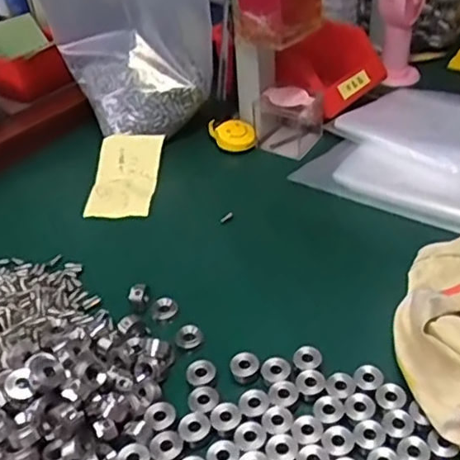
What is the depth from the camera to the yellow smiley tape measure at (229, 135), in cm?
66.0
